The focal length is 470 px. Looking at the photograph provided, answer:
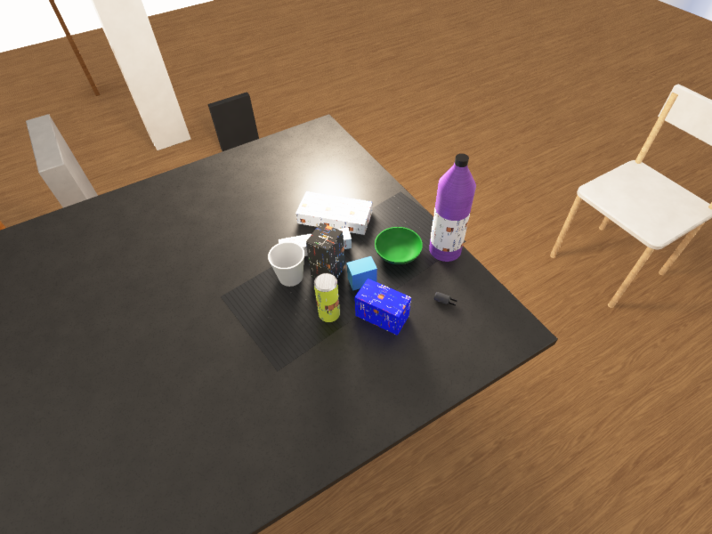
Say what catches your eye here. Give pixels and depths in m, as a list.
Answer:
- box [382,306]: 1.074 m
- block [361,271]: 1.162 m
- can [327,297]: 1.060 m

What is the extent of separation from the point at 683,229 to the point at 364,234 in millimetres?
1504

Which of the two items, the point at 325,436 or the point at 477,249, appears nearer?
the point at 325,436

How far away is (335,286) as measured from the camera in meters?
1.052

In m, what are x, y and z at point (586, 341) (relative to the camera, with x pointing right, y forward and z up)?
(1.070, 2.156, -0.344)

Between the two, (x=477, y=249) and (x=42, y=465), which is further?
(x=477, y=249)

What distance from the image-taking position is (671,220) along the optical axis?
1999mm

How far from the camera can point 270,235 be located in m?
1.338

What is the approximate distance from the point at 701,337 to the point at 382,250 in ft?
5.902

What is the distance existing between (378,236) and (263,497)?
69.6 centimetres

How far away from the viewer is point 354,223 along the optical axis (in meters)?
1.303

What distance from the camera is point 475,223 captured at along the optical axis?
8.707ft

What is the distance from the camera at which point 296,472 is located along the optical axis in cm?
92.5

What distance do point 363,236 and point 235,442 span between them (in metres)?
0.639

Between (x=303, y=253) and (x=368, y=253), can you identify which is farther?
(x=368, y=253)

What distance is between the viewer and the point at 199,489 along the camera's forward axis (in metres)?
0.908

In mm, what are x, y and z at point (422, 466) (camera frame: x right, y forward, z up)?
(260, 1823, -783)

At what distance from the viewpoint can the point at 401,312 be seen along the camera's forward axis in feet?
3.490
